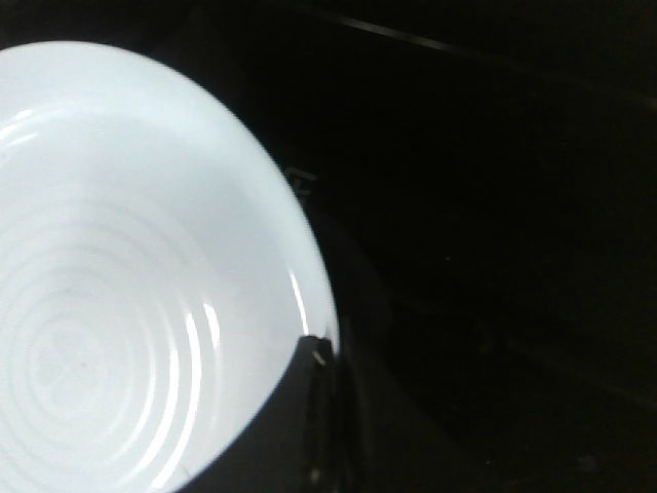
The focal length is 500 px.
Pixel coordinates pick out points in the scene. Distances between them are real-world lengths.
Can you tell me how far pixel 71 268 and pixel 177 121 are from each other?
0.172 feet

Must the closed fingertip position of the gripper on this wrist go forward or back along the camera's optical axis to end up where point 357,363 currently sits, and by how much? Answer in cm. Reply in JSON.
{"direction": "back", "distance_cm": 2.0}

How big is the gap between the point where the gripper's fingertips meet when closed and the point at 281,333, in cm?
2.3

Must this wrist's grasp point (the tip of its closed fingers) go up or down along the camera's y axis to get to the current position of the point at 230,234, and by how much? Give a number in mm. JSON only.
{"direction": "up", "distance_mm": 32}

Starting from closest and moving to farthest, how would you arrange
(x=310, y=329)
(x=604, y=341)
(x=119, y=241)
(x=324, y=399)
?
(x=324, y=399) → (x=310, y=329) → (x=119, y=241) → (x=604, y=341)

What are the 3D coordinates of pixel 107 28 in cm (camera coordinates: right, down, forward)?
(-10.5, -9.9, 24.5)

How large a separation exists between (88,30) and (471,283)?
21.5cm

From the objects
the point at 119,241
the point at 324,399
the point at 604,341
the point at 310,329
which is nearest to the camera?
the point at 324,399

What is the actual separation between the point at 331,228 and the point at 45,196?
0.314 ft

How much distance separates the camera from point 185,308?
0.467 ft

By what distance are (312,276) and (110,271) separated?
0.202 feet

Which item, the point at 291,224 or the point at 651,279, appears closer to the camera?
the point at 291,224

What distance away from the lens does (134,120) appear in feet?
0.489

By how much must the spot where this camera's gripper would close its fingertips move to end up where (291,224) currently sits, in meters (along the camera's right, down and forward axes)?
(-0.012, -0.035, 0.017)

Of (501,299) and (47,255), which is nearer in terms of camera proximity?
(47,255)

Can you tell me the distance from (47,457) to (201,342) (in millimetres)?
53

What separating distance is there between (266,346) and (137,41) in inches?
6.88

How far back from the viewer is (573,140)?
0.183 meters

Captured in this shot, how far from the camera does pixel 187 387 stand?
0.454 feet

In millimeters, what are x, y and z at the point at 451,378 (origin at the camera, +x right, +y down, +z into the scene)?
(44, 50, 176)

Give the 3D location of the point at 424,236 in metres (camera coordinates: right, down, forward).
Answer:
(0.037, 0.001, 0.188)

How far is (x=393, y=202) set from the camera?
19.2 centimetres

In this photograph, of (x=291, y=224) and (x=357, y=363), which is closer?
(x=357, y=363)

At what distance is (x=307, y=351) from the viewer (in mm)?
103

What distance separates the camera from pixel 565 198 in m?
0.180

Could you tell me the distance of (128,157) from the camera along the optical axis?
6.04 inches

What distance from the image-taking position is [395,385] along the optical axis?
89 millimetres
